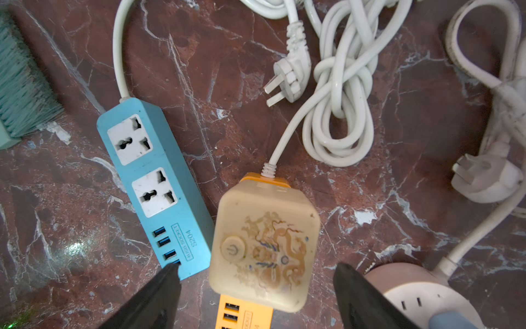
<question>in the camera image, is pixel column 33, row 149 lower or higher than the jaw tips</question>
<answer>higher</answer>
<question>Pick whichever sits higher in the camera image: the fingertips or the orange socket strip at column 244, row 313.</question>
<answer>the fingertips</answer>
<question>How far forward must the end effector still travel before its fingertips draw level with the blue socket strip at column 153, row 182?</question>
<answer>8.0 centimeters</answer>
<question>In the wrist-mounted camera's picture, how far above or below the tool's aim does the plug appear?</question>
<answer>up: 0.6 centimeters</answer>
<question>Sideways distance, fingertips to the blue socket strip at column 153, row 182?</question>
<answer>left: 9.5 centimeters</answer>
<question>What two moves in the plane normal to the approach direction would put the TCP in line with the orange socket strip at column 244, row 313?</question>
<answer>left: 1.2 centimeters; down: 9.8 centimeters</answer>
